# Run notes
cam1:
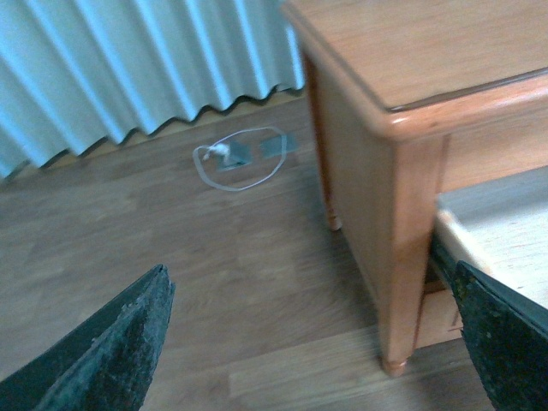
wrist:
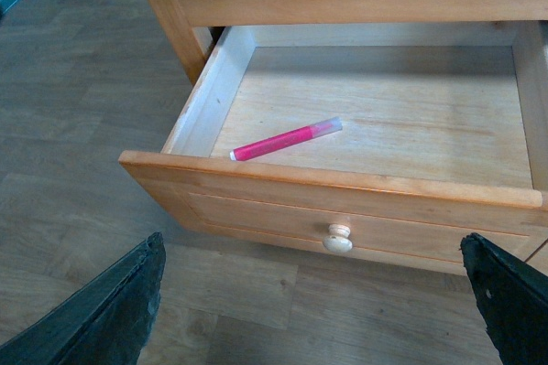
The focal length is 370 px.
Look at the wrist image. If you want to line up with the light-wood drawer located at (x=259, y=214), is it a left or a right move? left
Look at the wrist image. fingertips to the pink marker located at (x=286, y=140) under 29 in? yes
